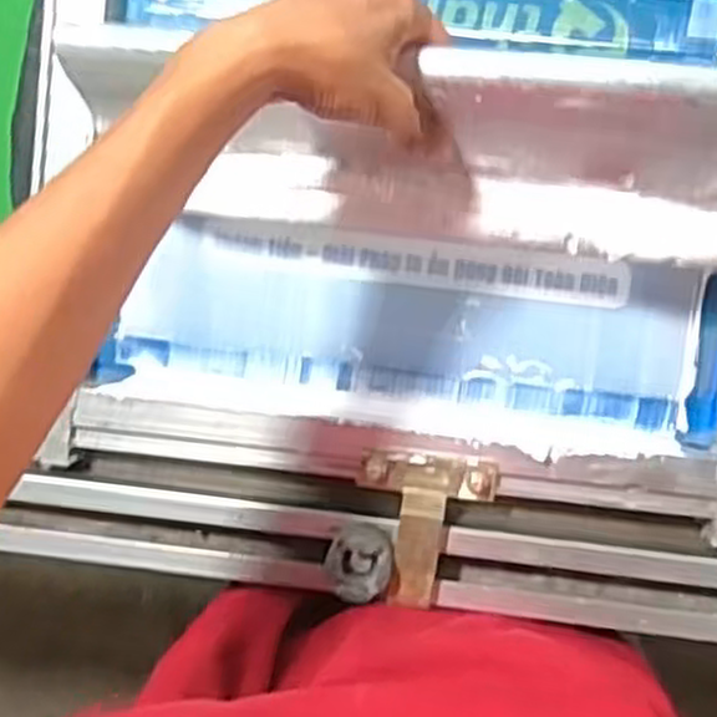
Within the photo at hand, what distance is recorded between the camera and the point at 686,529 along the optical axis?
58.2 cm

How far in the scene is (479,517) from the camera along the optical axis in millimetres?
600

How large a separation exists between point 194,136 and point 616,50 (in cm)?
31.2

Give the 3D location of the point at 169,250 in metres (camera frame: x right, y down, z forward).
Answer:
(-0.119, -0.072, 0.600)

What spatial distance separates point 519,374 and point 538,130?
0.596 feet

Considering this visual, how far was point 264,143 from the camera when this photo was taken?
51.0 centimetres

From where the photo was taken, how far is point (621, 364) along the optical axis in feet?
1.888

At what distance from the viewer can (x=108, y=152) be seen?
13.57 inches

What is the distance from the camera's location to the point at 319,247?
587 mm

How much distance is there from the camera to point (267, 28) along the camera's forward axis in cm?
36.1

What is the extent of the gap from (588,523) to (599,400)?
79mm

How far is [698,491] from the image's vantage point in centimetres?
56.1

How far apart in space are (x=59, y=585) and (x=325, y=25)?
4.334 ft

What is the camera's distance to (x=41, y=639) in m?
1.522

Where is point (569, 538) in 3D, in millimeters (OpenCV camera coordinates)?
(135, 110, 599)

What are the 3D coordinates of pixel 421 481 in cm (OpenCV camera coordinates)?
(4.0, 7.1, 57.6)

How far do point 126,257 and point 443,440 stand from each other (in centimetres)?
27.3
